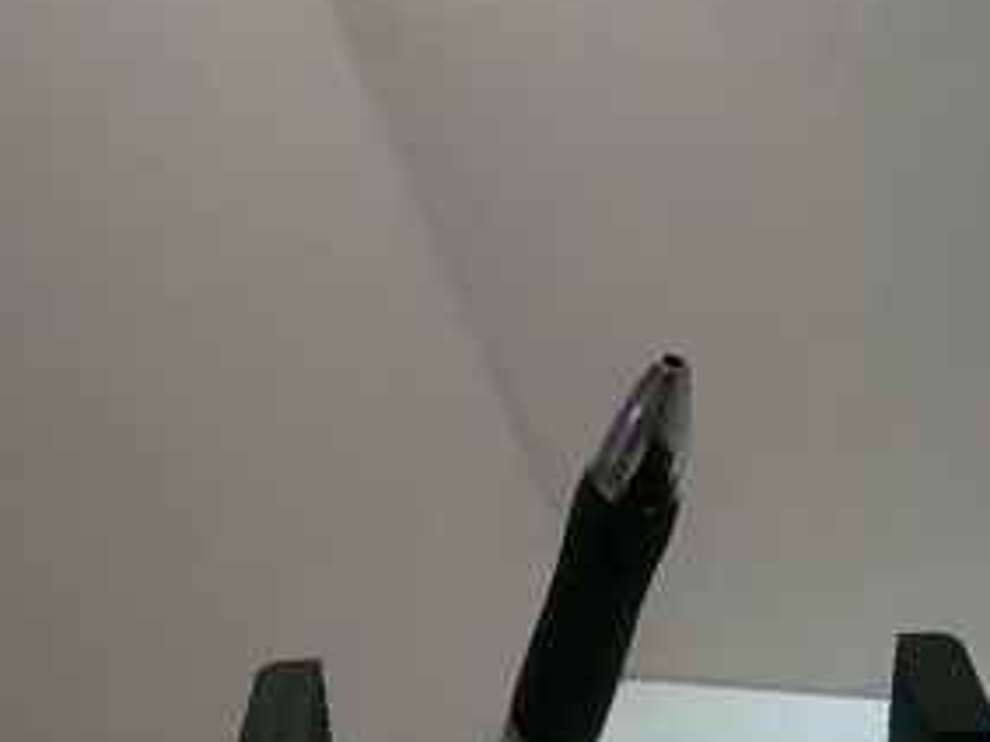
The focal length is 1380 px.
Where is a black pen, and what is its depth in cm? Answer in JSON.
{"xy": [627, 495], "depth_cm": 14.7}
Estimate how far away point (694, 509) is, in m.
0.874
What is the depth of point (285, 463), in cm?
94.1
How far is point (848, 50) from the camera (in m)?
0.618
